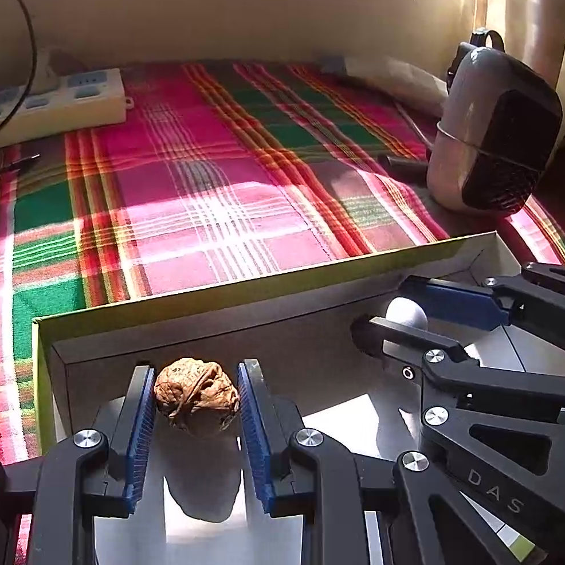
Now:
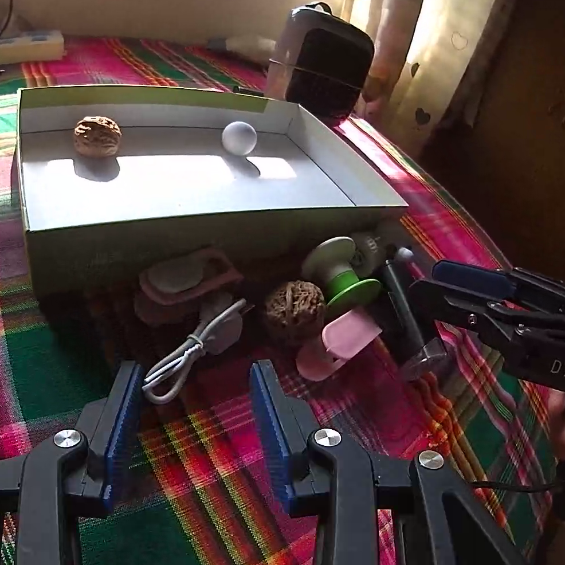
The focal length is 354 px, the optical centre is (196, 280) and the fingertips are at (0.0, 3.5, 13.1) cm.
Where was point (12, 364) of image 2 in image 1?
out of view
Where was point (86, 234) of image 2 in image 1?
out of view
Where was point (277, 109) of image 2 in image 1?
[468, 247]
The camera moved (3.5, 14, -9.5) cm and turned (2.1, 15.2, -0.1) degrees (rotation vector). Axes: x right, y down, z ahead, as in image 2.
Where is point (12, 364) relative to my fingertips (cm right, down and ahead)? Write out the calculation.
Same point in image 1: out of view, so can't triangulate
Depth ≈ 11.7 cm
Right of the camera ≈ -6.9 cm
Down from the camera ≈ 3.1 cm
Offset = (right, down, depth) − fingertips = (-6.9, 3.1, 11.7) − (0.0, 3.5, 13.1) = (-6.9, -0.4, -1.4) cm
If I closed now, would that point be between the fingertips? no
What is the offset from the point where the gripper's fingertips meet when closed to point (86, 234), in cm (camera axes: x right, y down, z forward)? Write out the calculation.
Same point in image 1: out of view, so can't triangulate
Depth ≈ 12.2 cm
Right of the camera ≈ -3.9 cm
Down from the camera ≈ -1.7 cm
Offset = (right, down, depth) − fingertips = (-3.9, -1.7, 12.2) − (0.0, 3.5, 13.1) = (-3.9, -5.2, -0.9) cm
If I closed now, would that point be between the fingertips? no
